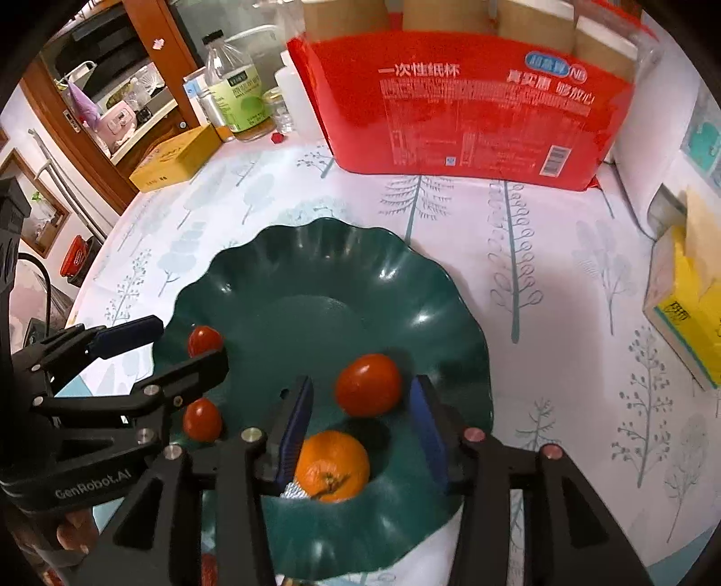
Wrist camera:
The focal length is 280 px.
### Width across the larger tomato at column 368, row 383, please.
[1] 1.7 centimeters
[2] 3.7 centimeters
2

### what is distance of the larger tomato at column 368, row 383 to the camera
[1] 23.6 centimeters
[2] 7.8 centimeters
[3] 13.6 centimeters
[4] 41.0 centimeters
3

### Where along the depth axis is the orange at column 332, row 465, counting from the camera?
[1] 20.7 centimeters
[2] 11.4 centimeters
2

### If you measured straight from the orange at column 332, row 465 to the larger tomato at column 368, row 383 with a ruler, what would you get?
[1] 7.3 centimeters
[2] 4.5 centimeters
2

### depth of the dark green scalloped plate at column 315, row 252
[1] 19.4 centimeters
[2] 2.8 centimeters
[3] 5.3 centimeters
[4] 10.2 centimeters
1

